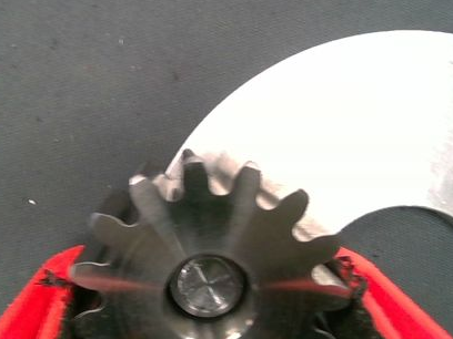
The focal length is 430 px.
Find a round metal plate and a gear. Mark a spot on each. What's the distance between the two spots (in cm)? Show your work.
Round metal plate: pixel (371, 122), depth ≈ 10.7 cm
Gear: pixel (211, 288), depth ≈ 7.6 cm
Difference across the image ≈ 5.4 cm
Depth difference = 10.7 - 7.6 = 3.1 cm
Straight-line distance = √(difference across the image² + depth difference²) = √(5.4² + 3.1²) = 6.2 cm
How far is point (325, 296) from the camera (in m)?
0.076
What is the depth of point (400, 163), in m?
0.108
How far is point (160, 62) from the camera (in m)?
0.112
